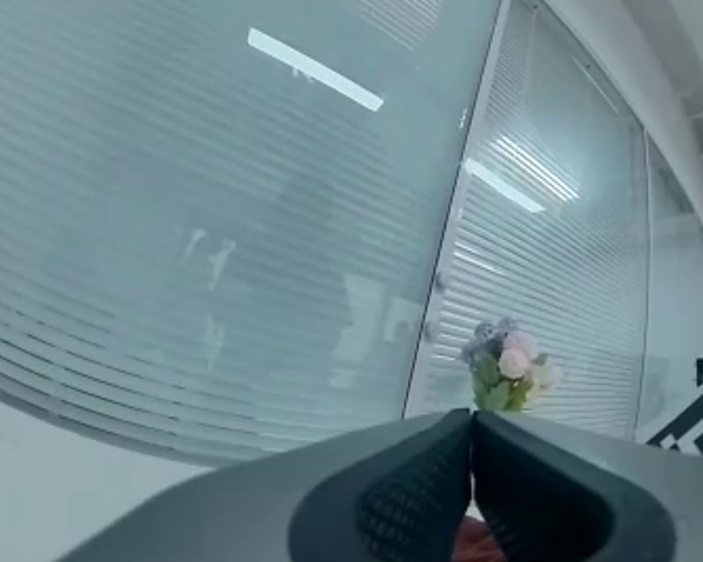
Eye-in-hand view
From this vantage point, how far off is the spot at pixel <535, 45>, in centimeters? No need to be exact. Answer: Roughly 79 centimeters.
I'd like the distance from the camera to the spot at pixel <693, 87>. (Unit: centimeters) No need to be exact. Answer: The camera is 140 centimeters from the spot at pixel <693, 87>.
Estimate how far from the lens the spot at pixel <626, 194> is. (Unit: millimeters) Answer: Roughly 956 millimeters from the viewpoint.
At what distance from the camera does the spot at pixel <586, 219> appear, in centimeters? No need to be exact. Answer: It's about 83 centimeters away.
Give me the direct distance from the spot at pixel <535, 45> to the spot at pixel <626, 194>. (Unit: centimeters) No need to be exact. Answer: They're about 74 centimeters apart.
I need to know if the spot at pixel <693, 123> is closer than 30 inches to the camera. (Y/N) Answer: N
